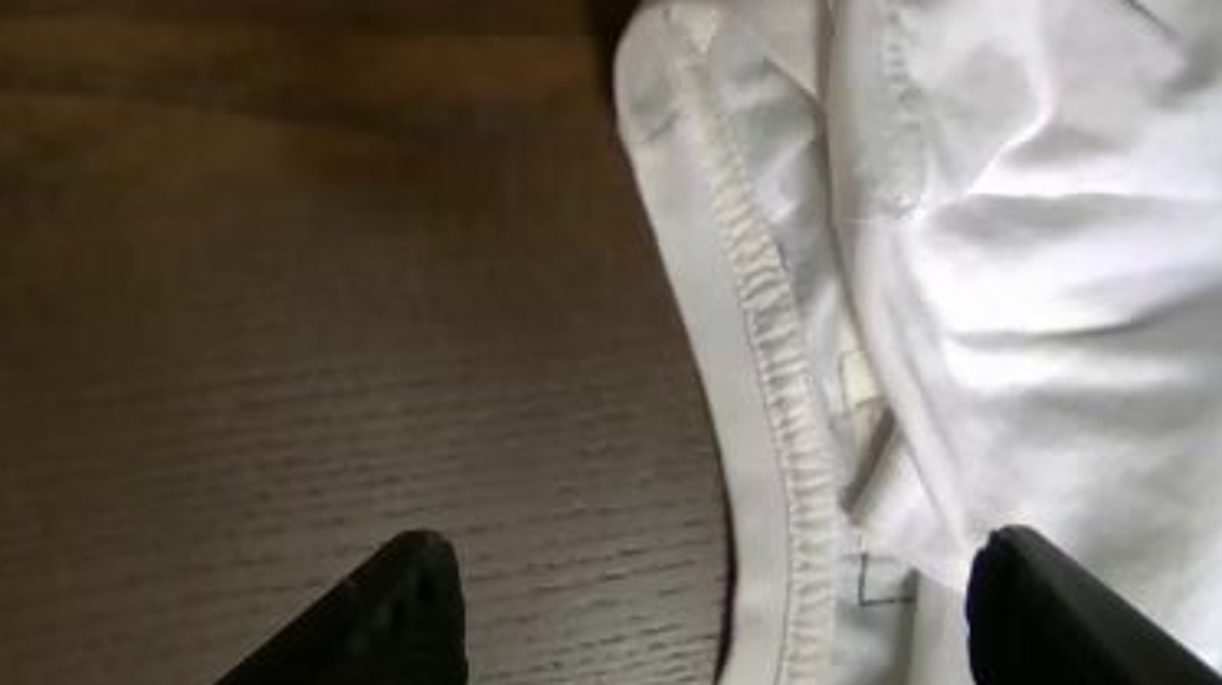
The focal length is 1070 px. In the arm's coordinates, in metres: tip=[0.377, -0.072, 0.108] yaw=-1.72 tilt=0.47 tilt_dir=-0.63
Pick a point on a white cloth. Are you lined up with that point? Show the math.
White cloth: at (1194, 270)
Spot straight below the gripper: (575, 352)
Offset right in the image ≈ 0.125 m
Offset up in the image ≈ 0.017 m
Image right, in the arm's axes = (cos(yaw), sin(yaw)) = (cos(-1.72), sin(-1.72)) = (-0.149, -0.989)
Image up, in the arm's axes = (-sin(yaw), cos(yaw)) = (0.989, -0.149)
Move = offset right * image right + offset up * image up = 0.125 * (-0.149, -0.989) + 0.017 * (0.989, -0.149) = (-0.002, -0.126) m
Goal = tip + move = (0.377, -0.072) + (-0.002, -0.126) = (0.375, -0.198) m
Length of the move = sqrt((-0.002)^2 + (-0.126)^2) = 0.126 m
Lined up (within 0.02 m)? 0.126 >= 0.02, so no
